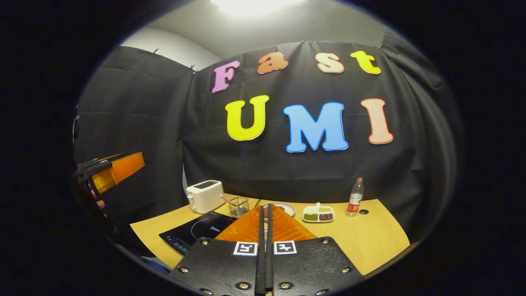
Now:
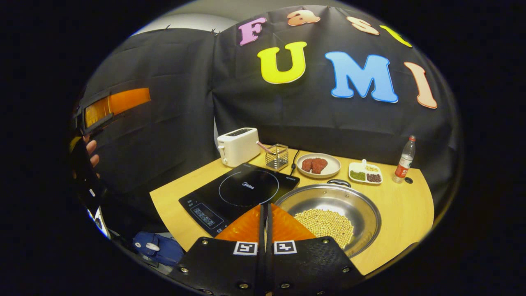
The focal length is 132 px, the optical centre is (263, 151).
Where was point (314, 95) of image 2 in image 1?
[271, 150]
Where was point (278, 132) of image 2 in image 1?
[241, 184]
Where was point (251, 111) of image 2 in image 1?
[217, 163]
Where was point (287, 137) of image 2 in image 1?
[248, 188]
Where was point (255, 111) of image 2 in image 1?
[220, 164]
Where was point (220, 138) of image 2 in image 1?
[189, 189]
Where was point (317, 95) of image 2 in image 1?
[274, 151]
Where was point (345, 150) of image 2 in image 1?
[300, 197]
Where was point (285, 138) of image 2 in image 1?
[247, 189]
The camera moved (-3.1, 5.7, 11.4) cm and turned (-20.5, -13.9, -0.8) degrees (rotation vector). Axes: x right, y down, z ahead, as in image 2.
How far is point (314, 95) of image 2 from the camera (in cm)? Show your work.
In image 1: (271, 150)
Lens distortion: too large to triangulate
Estimated depth ≈ 59.2 cm
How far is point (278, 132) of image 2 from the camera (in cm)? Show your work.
In image 1: (241, 184)
Lens distortion: too large to triangulate
Estimated depth ≈ 81.6 cm
